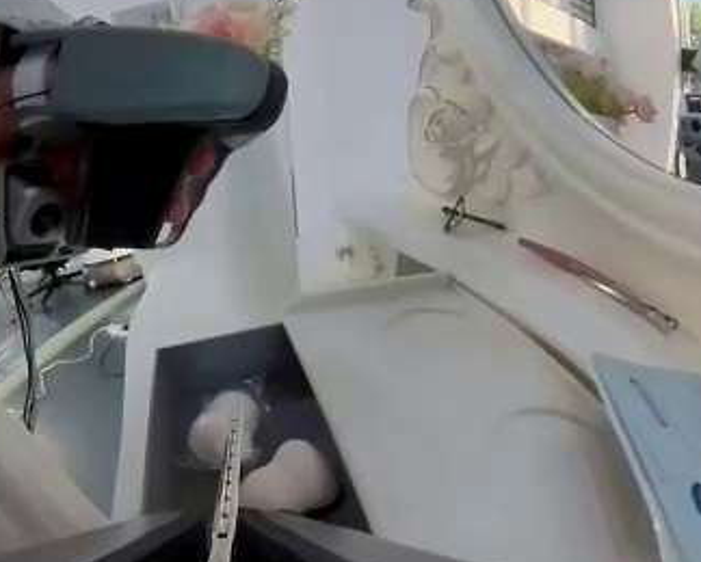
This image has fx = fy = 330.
(1) Tell me how far into the scene the open box at (x=169, y=442) sits, measured from the camera.
Solution: 16.3 cm.
(2) What depth would a depth sensor at the camera report for the table at (x=451, y=424)?
Solution: 15.4 cm.
(3) Compute the depth of the spot at pixel (x=27, y=256) in camera coordinates.
Solution: 10.5 cm.
